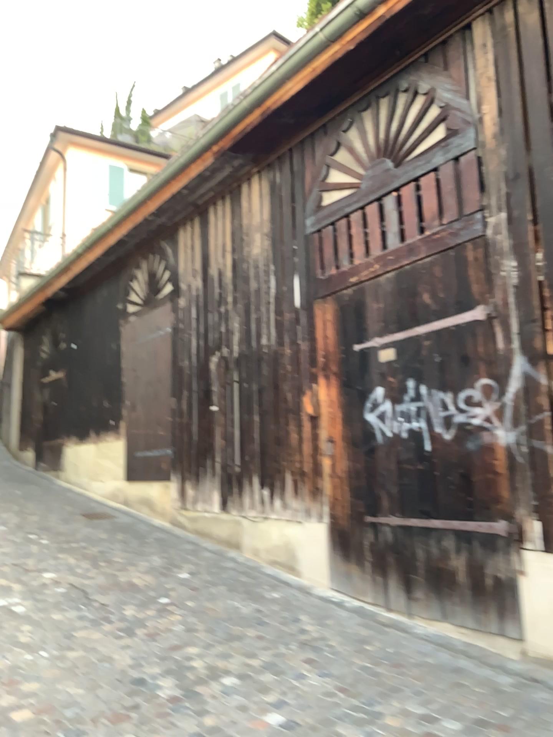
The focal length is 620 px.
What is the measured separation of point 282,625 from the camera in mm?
4402

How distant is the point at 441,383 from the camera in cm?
438

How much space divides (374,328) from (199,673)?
2.77 m

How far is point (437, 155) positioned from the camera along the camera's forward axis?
4496 millimetres

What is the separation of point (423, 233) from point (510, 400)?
1438 millimetres

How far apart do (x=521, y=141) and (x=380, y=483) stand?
2608 mm

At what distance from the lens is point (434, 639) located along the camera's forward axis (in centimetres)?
416

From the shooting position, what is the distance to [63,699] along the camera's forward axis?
3.23 meters

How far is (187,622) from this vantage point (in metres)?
4.41

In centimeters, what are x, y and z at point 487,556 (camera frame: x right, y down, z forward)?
(135, 122, 400)

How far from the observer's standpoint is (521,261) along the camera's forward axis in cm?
388

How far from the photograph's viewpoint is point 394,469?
4703 millimetres

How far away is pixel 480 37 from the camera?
4.22 m

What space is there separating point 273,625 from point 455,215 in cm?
315

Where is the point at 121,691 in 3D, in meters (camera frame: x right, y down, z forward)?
(-0.84, 1.74, 3.33)

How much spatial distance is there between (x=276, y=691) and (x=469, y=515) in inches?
66.0

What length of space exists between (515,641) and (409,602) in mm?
872

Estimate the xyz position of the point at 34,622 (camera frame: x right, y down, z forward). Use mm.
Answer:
(-1699, 1786, 4340)
